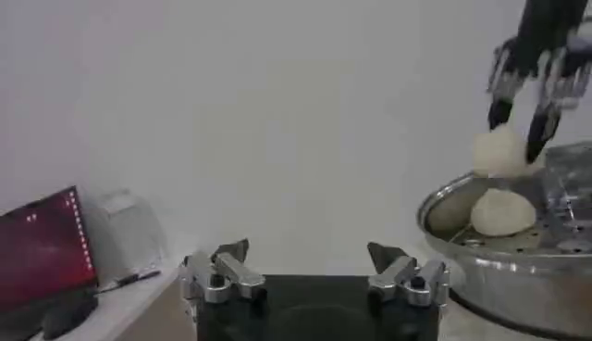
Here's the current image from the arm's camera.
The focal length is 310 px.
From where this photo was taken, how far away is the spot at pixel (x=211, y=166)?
approx. 73.6 centimeters

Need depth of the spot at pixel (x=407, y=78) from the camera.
approx. 62.8 centimeters

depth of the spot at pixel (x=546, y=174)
approx. 42.3 centimeters

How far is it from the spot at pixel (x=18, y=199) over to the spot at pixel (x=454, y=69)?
approx. 114.3 centimeters

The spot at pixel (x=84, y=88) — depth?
approx. 75.6 centimeters

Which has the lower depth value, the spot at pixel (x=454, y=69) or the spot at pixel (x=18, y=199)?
the spot at pixel (x=454, y=69)

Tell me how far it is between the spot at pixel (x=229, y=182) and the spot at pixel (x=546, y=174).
approx. 59.5 centimeters

